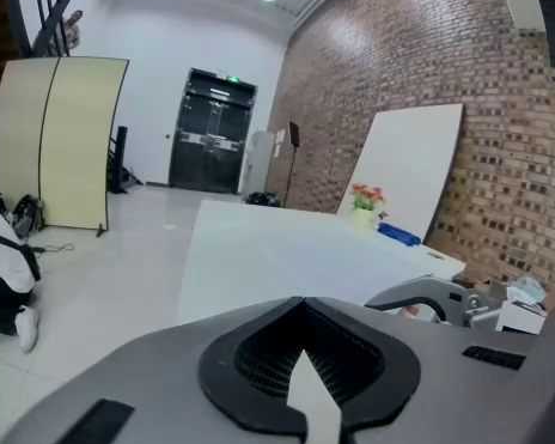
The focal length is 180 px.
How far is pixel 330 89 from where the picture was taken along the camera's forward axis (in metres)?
2.302

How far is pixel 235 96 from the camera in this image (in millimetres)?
4374

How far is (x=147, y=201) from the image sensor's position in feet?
10.122

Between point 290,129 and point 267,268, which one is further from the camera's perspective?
point 290,129

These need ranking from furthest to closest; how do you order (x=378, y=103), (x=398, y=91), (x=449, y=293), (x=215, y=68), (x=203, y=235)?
(x=215, y=68)
(x=378, y=103)
(x=398, y=91)
(x=203, y=235)
(x=449, y=293)

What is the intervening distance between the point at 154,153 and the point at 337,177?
4586 mm

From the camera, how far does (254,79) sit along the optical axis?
4.309 meters

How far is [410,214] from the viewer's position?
3.483 ft

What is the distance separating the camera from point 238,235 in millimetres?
434

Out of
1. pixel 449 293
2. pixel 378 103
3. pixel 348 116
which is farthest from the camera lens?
pixel 348 116

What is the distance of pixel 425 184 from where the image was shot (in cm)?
99.9

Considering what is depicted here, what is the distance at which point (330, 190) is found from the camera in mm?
2271

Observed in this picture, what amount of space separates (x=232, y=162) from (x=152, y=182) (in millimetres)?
2259

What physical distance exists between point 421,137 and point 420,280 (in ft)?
4.933

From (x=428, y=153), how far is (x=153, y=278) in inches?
91.52

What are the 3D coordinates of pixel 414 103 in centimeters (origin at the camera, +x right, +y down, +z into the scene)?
(122.3, -107.7, 116.8)

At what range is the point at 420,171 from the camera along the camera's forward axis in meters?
1.043

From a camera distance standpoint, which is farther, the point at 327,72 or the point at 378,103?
the point at 327,72

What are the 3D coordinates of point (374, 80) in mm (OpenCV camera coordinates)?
(1084, -1629, 1544)

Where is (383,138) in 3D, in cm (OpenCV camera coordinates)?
(96.9, -77.6, 139.8)

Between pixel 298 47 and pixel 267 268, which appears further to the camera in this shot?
pixel 298 47

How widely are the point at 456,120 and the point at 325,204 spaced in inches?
67.97

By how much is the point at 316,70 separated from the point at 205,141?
11.010 feet
